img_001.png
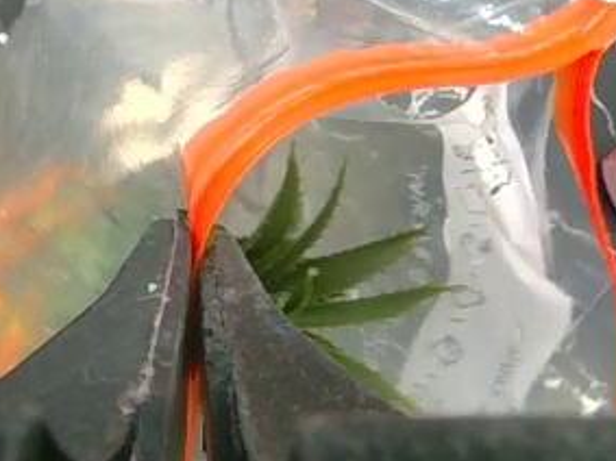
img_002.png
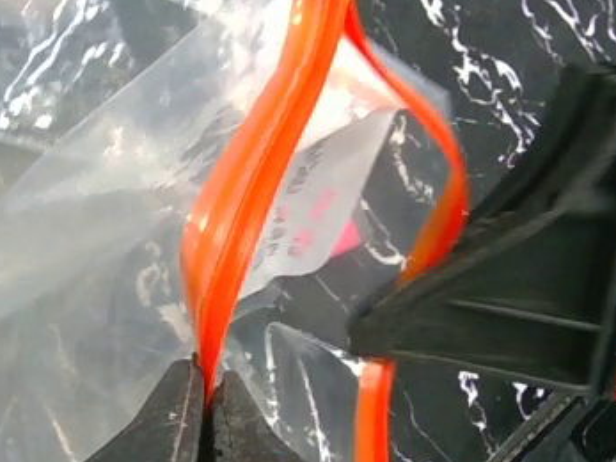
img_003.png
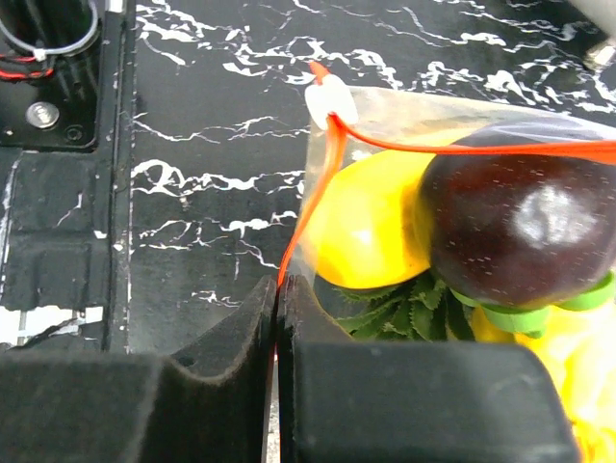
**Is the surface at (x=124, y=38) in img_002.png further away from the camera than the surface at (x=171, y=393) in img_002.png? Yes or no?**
yes

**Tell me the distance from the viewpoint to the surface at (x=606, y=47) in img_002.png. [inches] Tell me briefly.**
Approximately 24.8 inches.

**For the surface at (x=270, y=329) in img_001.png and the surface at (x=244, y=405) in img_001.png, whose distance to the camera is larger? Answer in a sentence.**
I think the surface at (x=270, y=329) in img_001.png.

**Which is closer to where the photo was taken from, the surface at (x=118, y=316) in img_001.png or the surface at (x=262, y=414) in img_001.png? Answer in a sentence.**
It's the surface at (x=262, y=414) in img_001.png.

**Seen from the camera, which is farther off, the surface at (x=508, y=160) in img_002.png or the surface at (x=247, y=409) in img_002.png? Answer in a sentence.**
The surface at (x=508, y=160) in img_002.png sits farther back.

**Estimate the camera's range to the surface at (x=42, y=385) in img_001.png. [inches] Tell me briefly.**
3.3 inches or so.

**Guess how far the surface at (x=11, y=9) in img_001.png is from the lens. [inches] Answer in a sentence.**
It's 16.8 inches away.

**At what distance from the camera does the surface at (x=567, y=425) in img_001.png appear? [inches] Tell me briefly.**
About 1.4 inches.

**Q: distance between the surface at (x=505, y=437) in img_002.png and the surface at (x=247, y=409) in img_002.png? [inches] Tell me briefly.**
Straight line: 16.2 inches.

